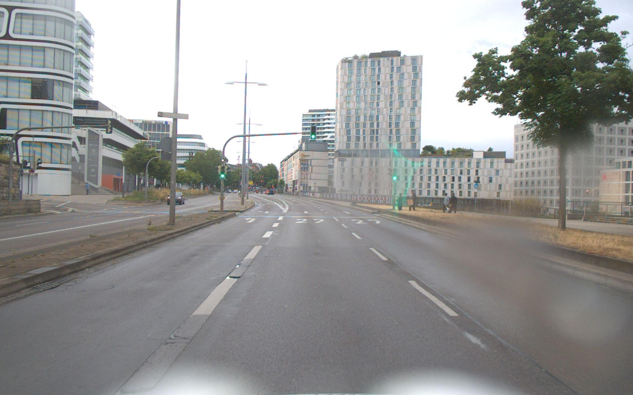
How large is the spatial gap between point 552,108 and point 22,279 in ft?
59.4

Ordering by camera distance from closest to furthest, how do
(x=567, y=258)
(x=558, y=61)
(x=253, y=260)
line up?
(x=567, y=258) < (x=253, y=260) < (x=558, y=61)

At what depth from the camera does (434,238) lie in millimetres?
19376

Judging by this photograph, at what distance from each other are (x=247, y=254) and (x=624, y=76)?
45.2ft

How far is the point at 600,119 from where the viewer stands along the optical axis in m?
19.1

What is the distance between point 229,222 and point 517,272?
66.5ft

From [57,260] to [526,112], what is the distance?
20.3 meters

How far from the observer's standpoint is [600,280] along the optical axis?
384 inches

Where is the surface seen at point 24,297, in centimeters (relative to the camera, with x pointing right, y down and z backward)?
(-447, 147, -838)

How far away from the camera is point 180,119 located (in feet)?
71.9

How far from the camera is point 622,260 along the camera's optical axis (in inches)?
391

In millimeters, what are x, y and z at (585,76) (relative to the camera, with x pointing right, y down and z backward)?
(8991, -3850, -18121)

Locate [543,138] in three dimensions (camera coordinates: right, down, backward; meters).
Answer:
(8.61, -2.14, -20.55)

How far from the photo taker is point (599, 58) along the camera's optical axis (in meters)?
19.7

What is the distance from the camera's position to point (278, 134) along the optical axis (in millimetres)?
39010

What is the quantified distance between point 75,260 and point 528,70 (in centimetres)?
1634

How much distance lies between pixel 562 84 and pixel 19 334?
18.3 m

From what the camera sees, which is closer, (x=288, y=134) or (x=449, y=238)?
(x=449, y=238)

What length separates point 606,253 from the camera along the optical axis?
35.4ft

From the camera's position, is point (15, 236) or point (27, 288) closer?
point (27, 288)

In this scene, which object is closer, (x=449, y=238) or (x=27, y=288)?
(x=27, y=288)

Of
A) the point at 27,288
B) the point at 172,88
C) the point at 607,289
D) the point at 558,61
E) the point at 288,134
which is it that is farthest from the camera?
the point at 288,134

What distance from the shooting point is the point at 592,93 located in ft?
62.4
